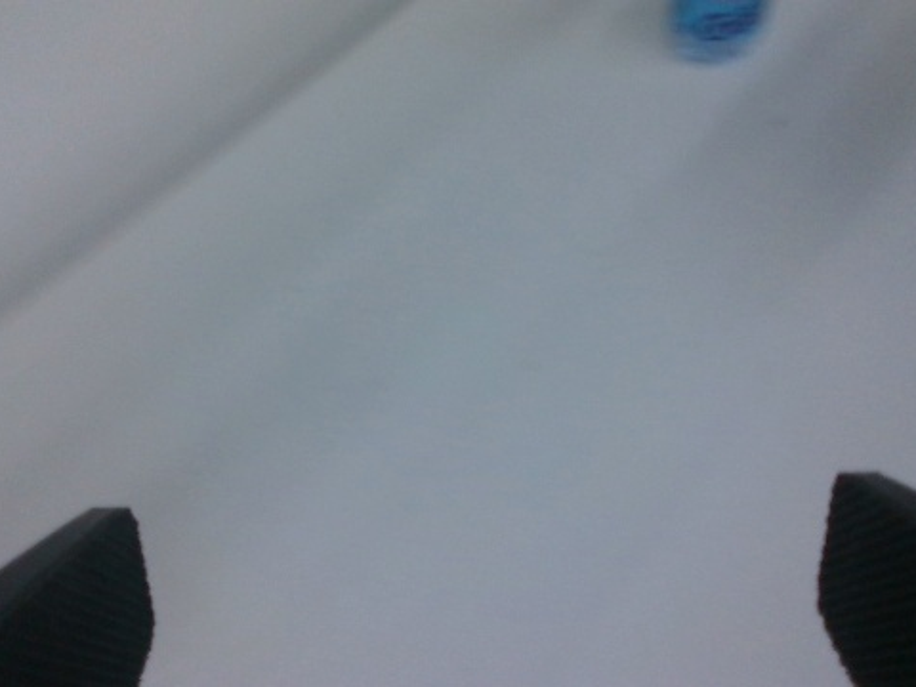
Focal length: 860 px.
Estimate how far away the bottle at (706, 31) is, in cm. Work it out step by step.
Actual span ~ 5.8 cm
Endpoints: (672, 31), (758, 31)
Span in the image = 758 - 672 = 86 px
Distance from the camera = focal length * actual span / span in the image = 860 * 5.8 / 86 = 58.0 cm
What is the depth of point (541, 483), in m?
0.466
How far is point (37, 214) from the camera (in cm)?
60.6
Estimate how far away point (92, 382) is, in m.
0.543
